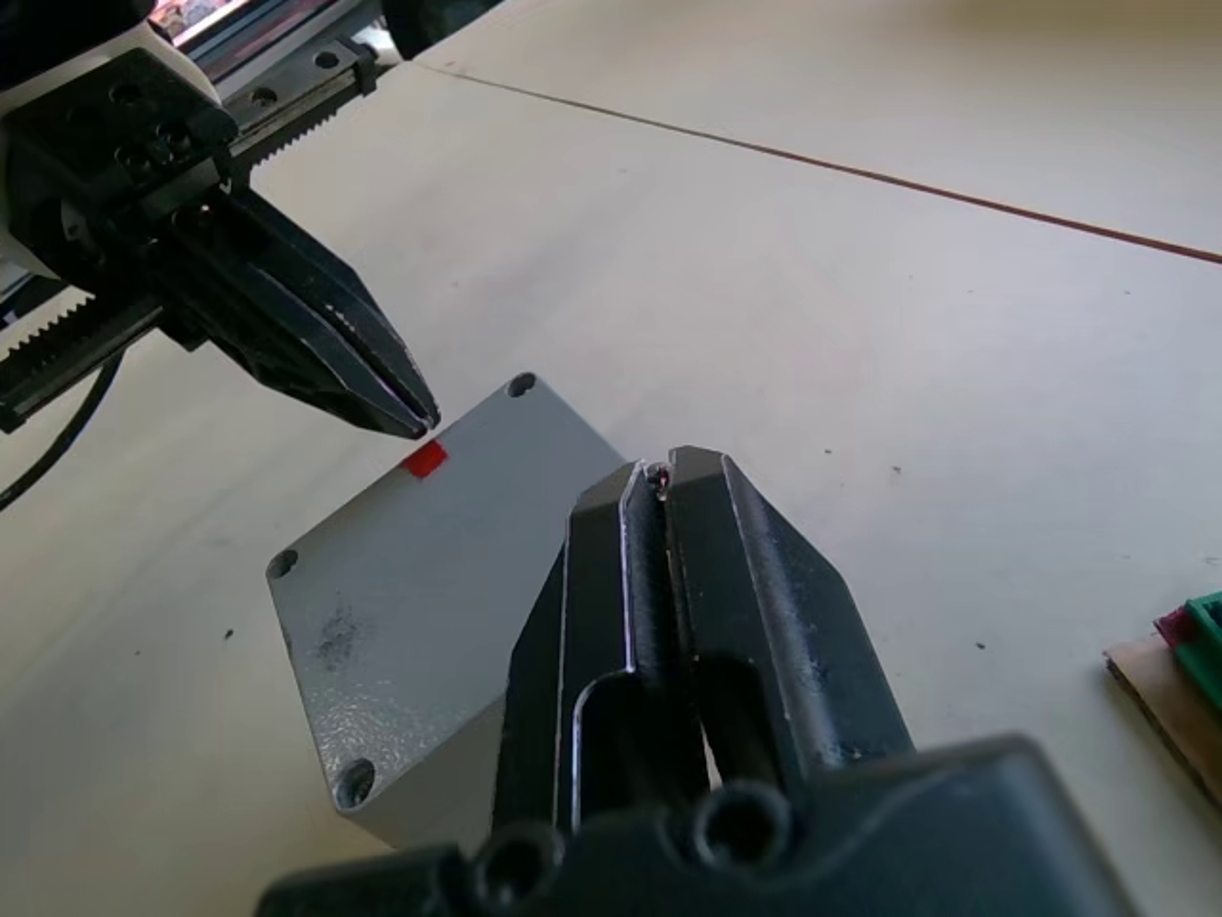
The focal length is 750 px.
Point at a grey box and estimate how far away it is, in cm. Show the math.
Location: (405, 597)
Opposite edges: (336, 808), (488, 398)
Size in pixels = √((488 − 336)² + (808 − 398)²) = 437 px
Physical size ≈ 8.5 cm
Distance from the camera = focal length × physical size / size in pixels = 750 × 8.5 / 437 = 14.6 cm
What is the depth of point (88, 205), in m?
0.142
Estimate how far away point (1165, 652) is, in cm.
14.1
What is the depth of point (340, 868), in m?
0.061
